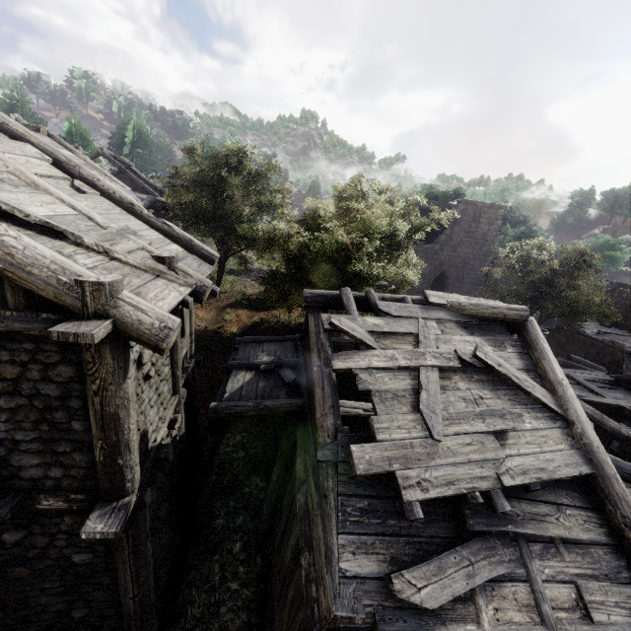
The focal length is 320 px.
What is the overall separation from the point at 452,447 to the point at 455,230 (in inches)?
960

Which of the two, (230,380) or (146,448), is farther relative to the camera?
(230,380)

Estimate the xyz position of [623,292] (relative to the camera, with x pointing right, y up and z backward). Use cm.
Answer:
(2525, 190, -2586)

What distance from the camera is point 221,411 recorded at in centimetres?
762

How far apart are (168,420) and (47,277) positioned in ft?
12.7

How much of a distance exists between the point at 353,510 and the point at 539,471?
9.93ft

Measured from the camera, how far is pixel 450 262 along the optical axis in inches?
1037

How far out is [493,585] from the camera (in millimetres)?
4195

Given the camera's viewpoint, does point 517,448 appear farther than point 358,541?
Yes

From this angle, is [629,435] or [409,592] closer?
[409,592]

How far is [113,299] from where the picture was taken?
166 inches

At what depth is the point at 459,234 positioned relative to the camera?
2569 centimetres

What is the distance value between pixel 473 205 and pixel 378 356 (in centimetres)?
2463

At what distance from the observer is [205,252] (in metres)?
8.62

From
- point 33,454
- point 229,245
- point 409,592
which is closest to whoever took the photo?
point 409,592

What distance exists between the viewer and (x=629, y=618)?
165 inches

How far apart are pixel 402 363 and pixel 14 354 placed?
5.77 metres

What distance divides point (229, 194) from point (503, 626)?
21132mm

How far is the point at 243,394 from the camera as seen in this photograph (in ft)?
27.8

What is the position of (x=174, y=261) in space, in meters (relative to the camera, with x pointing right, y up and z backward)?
(-2.96, 1.13, -6.61)

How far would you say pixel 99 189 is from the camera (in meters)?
7.81

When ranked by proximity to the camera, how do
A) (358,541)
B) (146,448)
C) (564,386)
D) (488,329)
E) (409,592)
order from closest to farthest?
1. (409,592)
2. (358,541)
3. (146,448)
4. (564,386)
5. (488,329)

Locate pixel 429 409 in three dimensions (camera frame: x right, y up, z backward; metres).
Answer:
(1.81, -1.50, -5.03)
